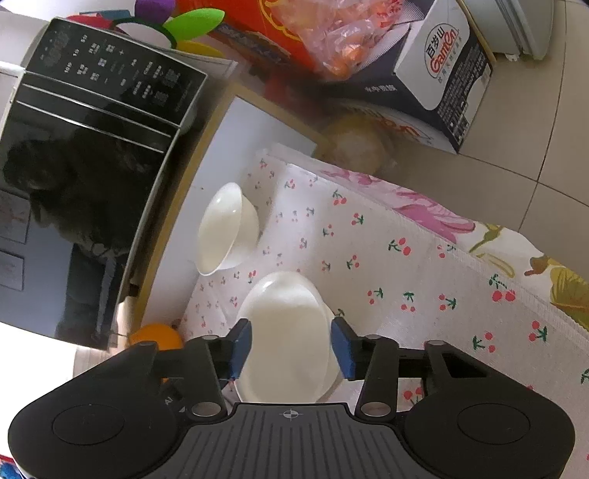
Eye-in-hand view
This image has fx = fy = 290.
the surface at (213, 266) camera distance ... 0.33 m
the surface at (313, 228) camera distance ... 0.25 m
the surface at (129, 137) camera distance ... 0.29 m
